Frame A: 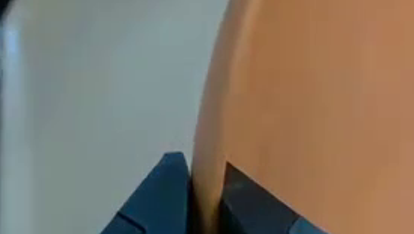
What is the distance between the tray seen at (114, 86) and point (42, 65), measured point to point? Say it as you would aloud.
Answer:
Ninety-seven millimetres
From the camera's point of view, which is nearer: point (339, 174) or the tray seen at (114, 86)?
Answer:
Point (339, 174)
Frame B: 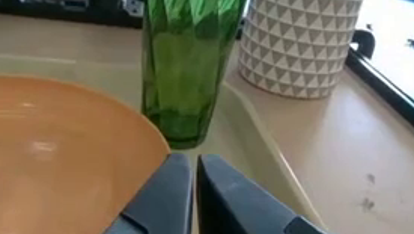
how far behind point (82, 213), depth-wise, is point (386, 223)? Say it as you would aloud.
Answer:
Seventy-five millimetres
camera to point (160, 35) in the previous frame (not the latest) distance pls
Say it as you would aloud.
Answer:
Four hundred seventy-nine millimetres
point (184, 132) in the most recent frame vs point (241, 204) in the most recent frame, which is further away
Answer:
Point (184, 132) in the most recent frame
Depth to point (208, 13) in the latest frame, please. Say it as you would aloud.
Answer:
Three hundred ninety-six millimetres
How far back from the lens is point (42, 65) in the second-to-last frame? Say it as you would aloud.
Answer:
Five hundred two millimetres
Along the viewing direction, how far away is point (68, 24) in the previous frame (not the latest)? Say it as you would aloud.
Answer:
Five hundred twenty-one millimetres
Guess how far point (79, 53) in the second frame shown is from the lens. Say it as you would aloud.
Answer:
Six hundred seventeen millimetres
